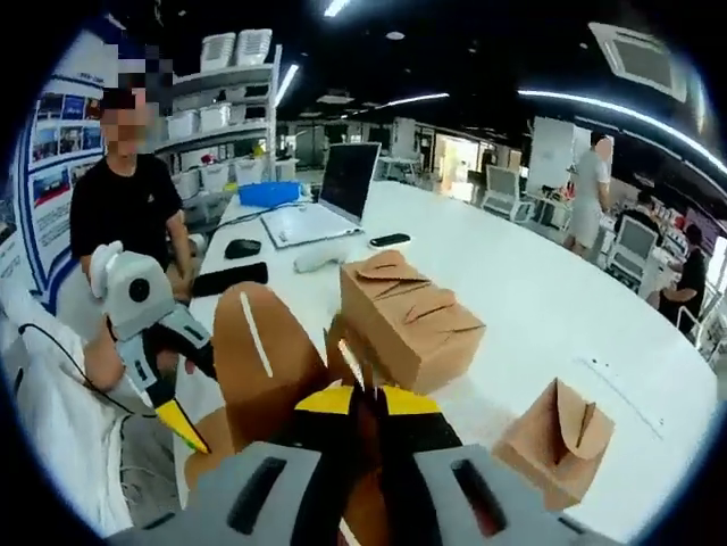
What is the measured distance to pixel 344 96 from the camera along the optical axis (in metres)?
4.181

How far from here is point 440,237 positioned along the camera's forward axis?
68.7cm

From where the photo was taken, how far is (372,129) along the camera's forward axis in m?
5.163

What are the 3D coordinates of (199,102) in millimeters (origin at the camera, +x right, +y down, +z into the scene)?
(-2192, -2231, 1906)

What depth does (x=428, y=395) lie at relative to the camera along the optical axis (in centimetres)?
24.6

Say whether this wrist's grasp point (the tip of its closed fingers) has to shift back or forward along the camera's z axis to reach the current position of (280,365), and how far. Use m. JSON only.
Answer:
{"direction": "forward", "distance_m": 0.030}

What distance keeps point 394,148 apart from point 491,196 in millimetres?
3622

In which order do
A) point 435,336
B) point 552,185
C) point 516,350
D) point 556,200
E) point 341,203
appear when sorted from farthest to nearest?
point 552,185 → point 556,200 → point 341,203 → point 516,350 → point 435,336

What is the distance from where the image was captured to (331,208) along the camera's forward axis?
2.669ft

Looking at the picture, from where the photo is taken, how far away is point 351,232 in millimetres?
663

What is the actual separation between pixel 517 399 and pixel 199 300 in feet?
1.777

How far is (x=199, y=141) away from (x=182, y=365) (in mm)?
2265

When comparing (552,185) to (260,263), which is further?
(552,185)

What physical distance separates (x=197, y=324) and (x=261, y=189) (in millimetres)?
984

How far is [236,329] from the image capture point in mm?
138

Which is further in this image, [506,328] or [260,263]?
[260,263]

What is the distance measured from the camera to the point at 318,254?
1.674 feet

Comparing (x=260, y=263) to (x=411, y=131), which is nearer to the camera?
(x=260, y=263)

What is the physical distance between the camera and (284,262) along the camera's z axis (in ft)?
1.692

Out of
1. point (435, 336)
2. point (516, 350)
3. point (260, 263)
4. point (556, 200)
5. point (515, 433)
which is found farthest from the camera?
point (556, 200)

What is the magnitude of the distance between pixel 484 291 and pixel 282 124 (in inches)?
246.45

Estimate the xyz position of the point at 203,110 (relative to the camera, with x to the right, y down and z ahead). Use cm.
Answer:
(-140.5, -140.1, 132.0)

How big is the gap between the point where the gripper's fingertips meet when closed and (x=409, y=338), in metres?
0.096

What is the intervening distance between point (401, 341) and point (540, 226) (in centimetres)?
435.7

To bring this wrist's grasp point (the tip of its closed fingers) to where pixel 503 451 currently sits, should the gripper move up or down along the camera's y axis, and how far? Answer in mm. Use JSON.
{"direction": "down", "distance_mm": 76}

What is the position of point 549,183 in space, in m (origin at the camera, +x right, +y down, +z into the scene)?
(3.334, -1.668, 3.232)

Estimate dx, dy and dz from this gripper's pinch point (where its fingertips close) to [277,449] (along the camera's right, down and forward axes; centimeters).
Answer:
(-3.7, -0.6, -7.7)
